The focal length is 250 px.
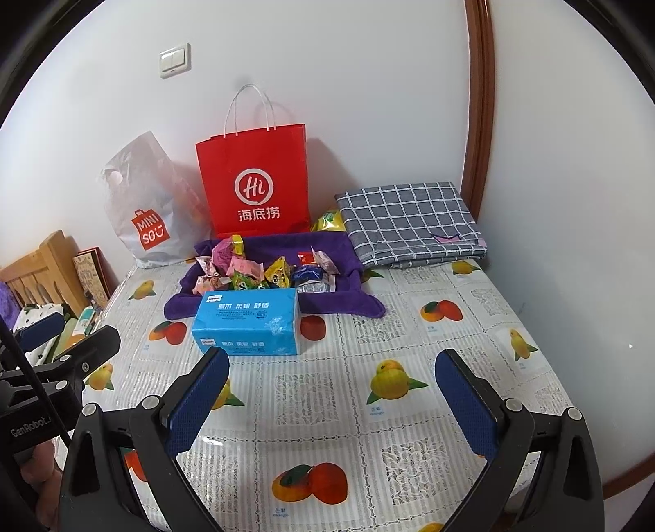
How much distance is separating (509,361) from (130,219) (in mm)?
816

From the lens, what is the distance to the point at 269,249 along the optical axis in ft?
1.832

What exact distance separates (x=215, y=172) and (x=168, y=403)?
0.506 meters

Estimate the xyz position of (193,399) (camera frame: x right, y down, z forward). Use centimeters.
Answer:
(-5.0, 4.3, 7.3)

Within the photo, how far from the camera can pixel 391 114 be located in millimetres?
529

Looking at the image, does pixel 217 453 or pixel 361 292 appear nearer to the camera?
pixel 217 453

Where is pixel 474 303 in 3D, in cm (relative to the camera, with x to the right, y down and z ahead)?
(26.7, 4.7, 42.3)

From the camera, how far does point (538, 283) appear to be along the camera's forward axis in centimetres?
44.5

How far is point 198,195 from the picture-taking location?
587mm

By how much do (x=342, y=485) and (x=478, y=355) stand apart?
27.2 centimetres

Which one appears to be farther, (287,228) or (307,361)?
(287,228)

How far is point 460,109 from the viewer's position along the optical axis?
51.6 cm

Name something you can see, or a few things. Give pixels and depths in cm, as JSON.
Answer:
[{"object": "blue tissue pack", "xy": [248, 321], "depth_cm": 32.6}, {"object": "folded grey checked cloth", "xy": [409, 221], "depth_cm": 57.4}, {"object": "purple towel", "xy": [340, 305], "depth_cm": 40.8}, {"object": "red paper bag", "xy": [256, 184], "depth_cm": 48.0}, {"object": "white MINISO plastic bag", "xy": [143, 213], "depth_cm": 43.3}, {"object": "yellow-green snack bag", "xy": [330, 221], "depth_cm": 57.8}]

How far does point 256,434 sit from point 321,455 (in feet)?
0.271

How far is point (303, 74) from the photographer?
0.447 metres

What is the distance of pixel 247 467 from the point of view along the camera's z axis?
0.218 metres

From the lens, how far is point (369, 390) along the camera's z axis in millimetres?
305

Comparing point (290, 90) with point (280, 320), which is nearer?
point (280, 320)
